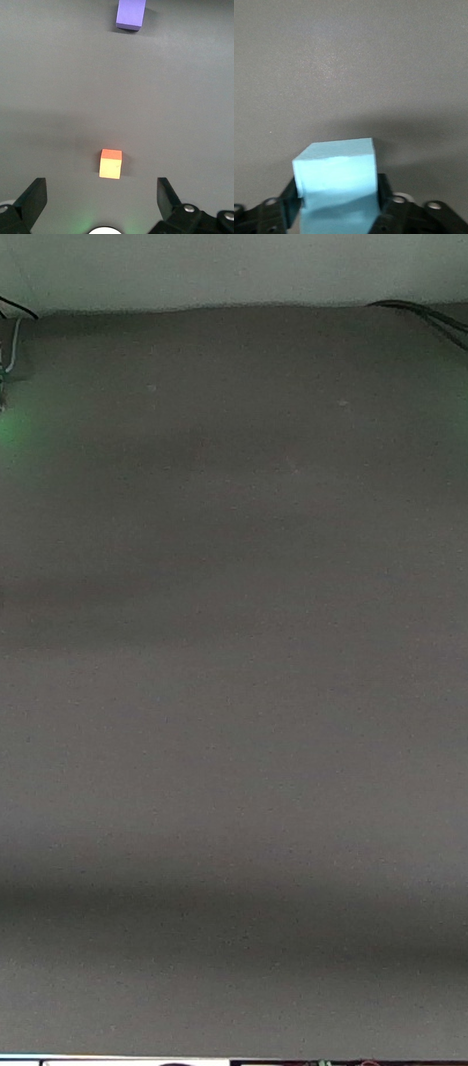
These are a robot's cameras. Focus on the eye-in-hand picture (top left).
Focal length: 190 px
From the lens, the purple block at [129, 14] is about 443 mm away.
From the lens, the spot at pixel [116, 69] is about 527 mm away.
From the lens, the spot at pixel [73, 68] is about 526 mm away.
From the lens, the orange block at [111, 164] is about 538 mm away.
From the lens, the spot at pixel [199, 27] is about 499 mm away.
